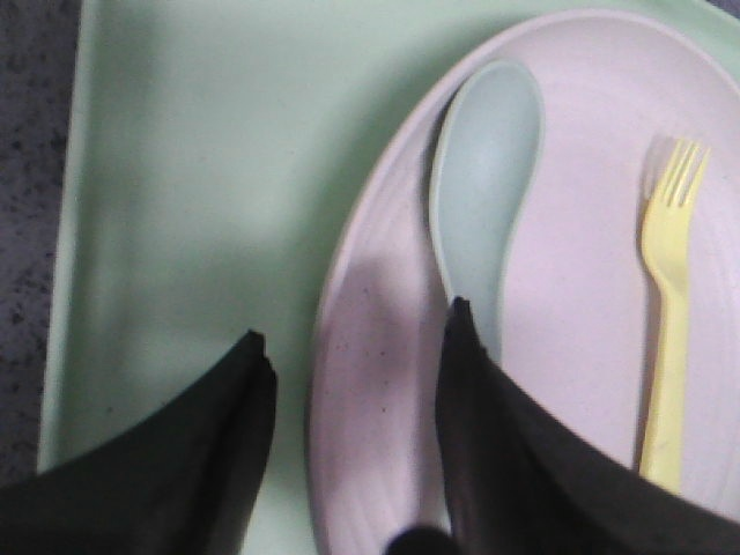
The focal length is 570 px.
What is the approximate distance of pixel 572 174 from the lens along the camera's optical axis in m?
0.201

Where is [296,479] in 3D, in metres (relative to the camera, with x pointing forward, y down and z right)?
(0.147, 0.059, -0.019)

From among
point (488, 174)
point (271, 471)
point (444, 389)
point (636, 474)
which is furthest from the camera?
point (488, 174)

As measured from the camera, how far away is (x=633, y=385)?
8.39 inches

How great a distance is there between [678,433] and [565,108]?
0.407 ft

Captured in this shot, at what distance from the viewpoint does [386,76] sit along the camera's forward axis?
0.165 m

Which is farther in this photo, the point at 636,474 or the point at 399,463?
the point at 399,463

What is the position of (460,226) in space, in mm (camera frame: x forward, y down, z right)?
(161, -7, 26)

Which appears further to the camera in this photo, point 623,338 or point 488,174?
point 623,338

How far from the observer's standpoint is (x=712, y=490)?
22.8 centimetres

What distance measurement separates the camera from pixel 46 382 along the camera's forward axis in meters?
0.111

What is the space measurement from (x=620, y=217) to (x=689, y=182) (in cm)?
2.9

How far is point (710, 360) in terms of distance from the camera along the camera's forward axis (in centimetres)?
23.0

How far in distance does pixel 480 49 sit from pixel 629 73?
68mm

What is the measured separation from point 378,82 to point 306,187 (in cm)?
3.9

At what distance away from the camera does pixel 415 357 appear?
0.163 m

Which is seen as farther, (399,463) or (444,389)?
(399,463)

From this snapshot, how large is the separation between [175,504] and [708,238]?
226 mm

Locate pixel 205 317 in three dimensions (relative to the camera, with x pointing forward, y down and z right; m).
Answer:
(0.136, 0.016, -0.040)

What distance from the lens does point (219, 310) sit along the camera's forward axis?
13.8 cm

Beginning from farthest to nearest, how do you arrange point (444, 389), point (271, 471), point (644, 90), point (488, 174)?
point (644, 90) → point (488, 174) → point (271, 471) → point (444, 389)

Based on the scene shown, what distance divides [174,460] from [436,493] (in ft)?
0.356

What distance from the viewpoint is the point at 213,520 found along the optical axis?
0.084 metres
